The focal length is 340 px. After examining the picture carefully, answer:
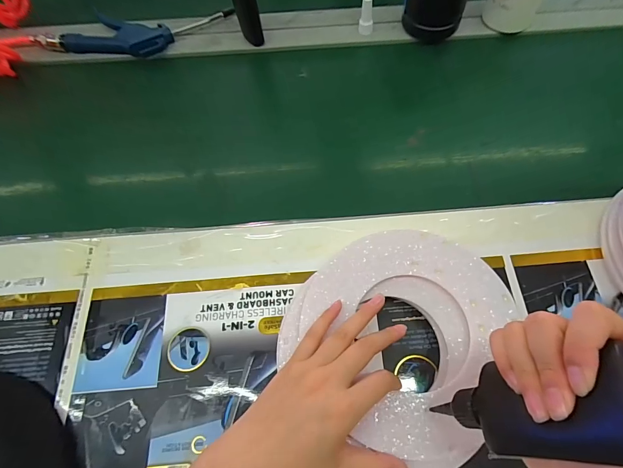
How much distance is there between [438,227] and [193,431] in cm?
31.5

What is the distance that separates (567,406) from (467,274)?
0.522ft

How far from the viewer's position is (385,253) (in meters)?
0.330

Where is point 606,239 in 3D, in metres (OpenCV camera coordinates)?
(0.304, 0.006, 0.333)

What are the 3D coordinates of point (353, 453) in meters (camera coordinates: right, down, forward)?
(0.031, 0.163, 0.246)

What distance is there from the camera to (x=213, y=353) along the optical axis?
341 mm

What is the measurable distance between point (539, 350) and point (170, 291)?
33.7 centimetres

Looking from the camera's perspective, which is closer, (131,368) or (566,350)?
(566,350)

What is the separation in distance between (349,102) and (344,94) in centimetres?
1.4

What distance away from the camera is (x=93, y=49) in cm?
54.7

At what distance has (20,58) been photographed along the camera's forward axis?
0.541 meters

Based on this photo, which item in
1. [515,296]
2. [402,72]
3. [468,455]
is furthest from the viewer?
[402,72]

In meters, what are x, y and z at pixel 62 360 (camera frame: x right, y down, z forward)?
(-0.244, 0.125, 0.349)

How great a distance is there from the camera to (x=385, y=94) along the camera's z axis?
1.797ft

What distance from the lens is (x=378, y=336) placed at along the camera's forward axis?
269 mm

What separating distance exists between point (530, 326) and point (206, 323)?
0.949 ft

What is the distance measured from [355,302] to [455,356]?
0.326 ft

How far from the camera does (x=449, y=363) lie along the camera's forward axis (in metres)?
0.289

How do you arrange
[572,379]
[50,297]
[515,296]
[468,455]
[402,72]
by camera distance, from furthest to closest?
[402,72] > [50,297] > [515,296] > [468,455] > [572,379]

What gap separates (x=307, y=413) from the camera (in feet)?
0.764

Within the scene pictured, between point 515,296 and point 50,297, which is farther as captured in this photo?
point 50,297

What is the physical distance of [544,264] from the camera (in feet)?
1.155

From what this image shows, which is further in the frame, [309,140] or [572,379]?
[309,140]
